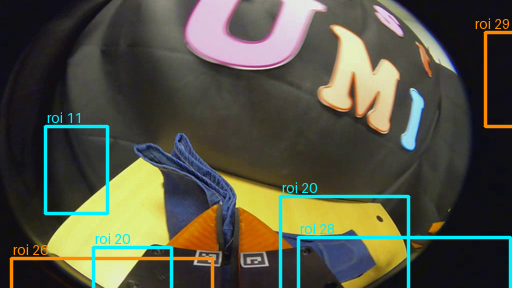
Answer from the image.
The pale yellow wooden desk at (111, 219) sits 7.1 inches from the camera.
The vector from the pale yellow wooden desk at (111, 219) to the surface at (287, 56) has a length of 20.7 inches.
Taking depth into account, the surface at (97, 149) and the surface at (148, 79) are 15.6 inches apart.
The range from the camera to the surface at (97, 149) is 15.2 inches.
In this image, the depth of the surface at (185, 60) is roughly 11.9 inches.
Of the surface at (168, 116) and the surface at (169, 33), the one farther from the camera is the surface at (168, 116).
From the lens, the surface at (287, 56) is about 11.3 inches away.
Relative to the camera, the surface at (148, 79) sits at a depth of 12.7 inches.
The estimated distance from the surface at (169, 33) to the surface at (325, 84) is 15.5 inches.
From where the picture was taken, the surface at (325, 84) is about 12.5 inches away.
